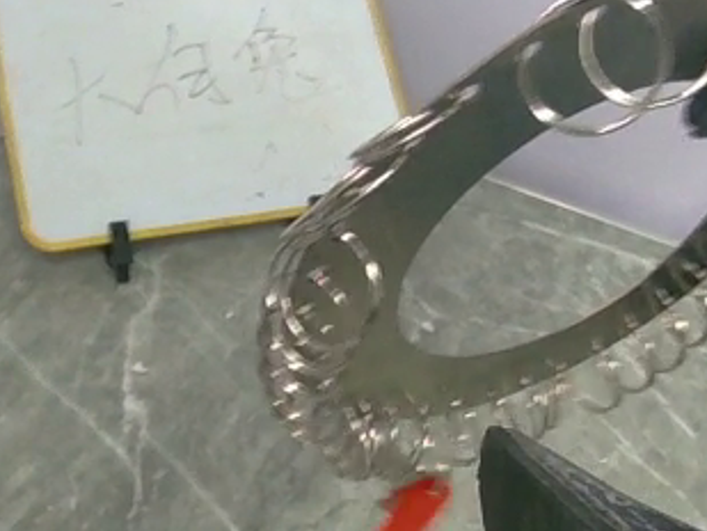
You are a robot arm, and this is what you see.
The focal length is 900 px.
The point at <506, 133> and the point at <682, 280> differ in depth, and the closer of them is the point at <506, 133>.
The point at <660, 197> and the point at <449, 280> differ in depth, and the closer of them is the point at <449, 280>.
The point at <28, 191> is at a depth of 0.60 metres.
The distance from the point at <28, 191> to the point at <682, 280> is 0.47 metres.
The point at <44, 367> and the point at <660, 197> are 0.51 metres apart.
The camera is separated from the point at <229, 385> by 0.55 metres.
